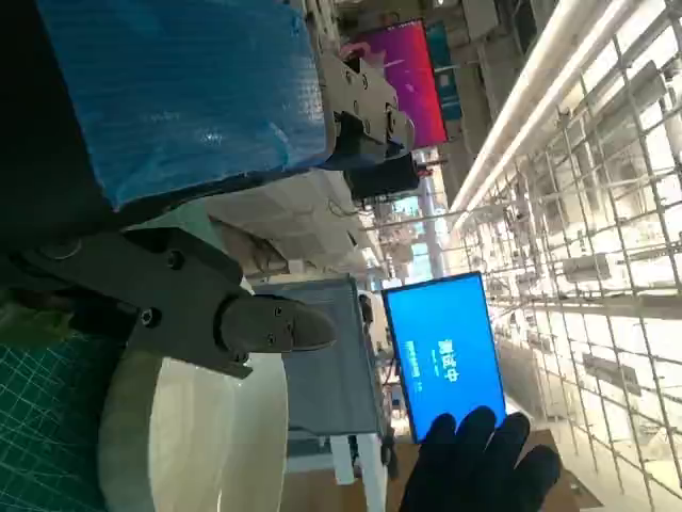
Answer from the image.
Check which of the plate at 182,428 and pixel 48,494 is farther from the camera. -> It's the plate at 182,428.
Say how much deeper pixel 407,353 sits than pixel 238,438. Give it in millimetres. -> Around 1020 mm deeper.
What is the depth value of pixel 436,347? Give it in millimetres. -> Approximately 1428 mm.
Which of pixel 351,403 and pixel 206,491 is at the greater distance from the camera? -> My answer is pixel 351,403.
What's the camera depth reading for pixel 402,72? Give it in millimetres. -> 1939 mm or so.
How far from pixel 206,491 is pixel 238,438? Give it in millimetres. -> That's roughly 69 mm.
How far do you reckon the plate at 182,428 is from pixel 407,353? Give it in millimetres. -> The distance is about 1176 mm.
